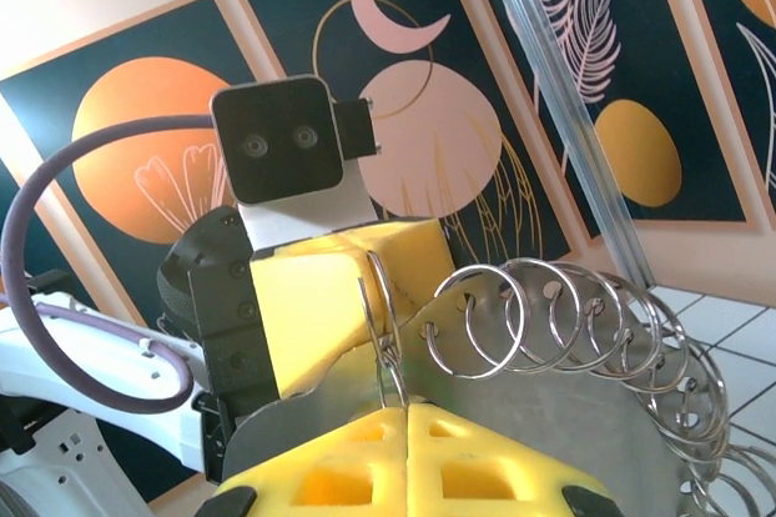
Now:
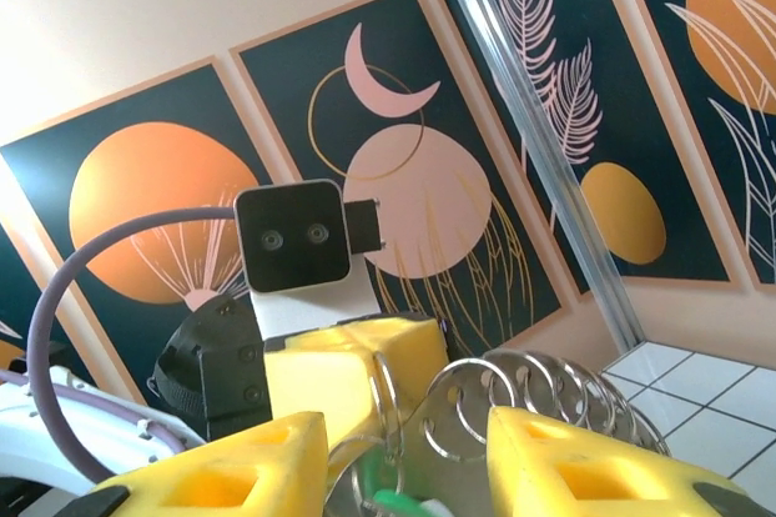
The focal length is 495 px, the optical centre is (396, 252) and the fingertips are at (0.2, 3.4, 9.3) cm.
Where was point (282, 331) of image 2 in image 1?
[273, 242]
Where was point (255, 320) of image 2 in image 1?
[246, 235]
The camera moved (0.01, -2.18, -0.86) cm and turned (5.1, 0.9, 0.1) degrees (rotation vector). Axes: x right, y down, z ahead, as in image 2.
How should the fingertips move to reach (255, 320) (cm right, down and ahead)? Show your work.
Match in image 1: (246, 235)
Lens distortion: small
Without the rotation = (246, 235) rotated by (-5.1, -0.9, -0.1) degrees = (237, 279)
Parallax in y = 279 − 320 = -41 px
Pixels from centre = 279 − 252 = 27 px
Depth = (focal length × move down − pixels from centre × move ahead) ÷ parallax = (495 × (-2.18) − 27 × (-0.86)) ÷ (-41) = (-1079.1 − (-23.22)) ÷ (-41) = -1055.88 ÷ (-41) = 25.8 cm
Right of the camera = (x − centre x) × depth ÷ focal length = (255 − 396) × 25.8 ÷ 495 = -7.3 cm
Down from the camera = (y − centre y) × depth ÷ focal length = (320 − 252) × 25.8 ÷ 495 = 3.5 cm
From the fingertips = (right, down, depth) − fingertips = (-7.3, 3.5, 25.8) − (0.2, 3.4, 9.3) = (-7.5, 0.1, 16.5) cm
Would the fingertips close on that exact spot? no
